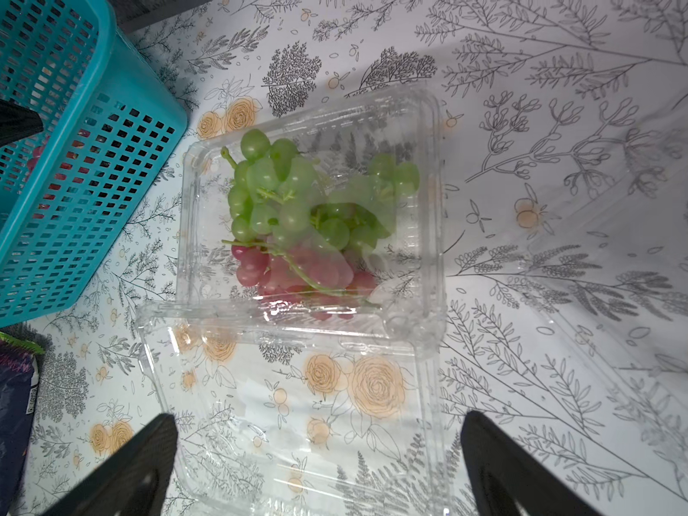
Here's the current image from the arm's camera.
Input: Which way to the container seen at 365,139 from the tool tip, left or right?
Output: Right.
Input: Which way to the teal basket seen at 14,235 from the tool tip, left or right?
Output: Left.
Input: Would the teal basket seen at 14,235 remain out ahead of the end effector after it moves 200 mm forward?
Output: Nope.
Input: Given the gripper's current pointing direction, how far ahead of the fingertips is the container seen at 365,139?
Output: Approximately 17.7 cm.
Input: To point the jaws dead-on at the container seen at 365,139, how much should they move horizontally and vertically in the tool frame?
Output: 3.7 cm right, then 6.6 cm up.
